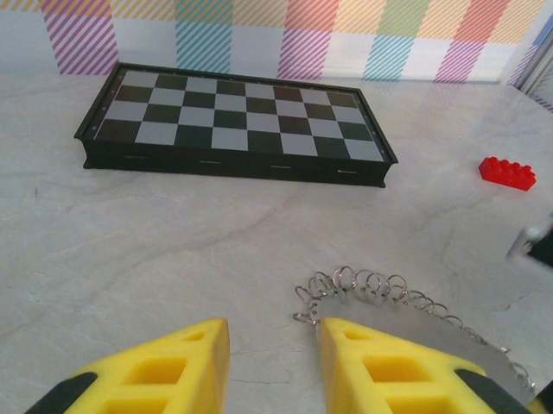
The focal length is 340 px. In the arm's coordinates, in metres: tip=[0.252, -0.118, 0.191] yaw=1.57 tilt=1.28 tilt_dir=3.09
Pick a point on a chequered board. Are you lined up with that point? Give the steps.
Chequered board: pixel (156, 108)
Going straight down, the gripper lands: below the picture
Gap right in the picture ≈ -0.119 m
Gap up in the picture ≈ 0.333 m
Picture right, in the arm's axes = (cos(yaw), sin(yaw)) = (cos(1.57), sin(1.57)) = (0.001, 1.000)
Picture up, in the arm's axes = (-sin(yaw), cos(yaw)) = (-1.000, 0.001)
Move = gap right × picture right + gap up × picture up = -0.119 × (0.001, 1.000) + 0.333 × (-1.000, 0.001) = (-0.333, -0.119) m
New position = tip + move = (0.252, -0.118) + (-0.333, -0.119) = (-0.081, -0.237) m
Distance to move = √((-0.333)² + (-0.119)²) = 0.354 m
Lined up (within 0.02 m)? 0.354 ≥ 0.02, so no
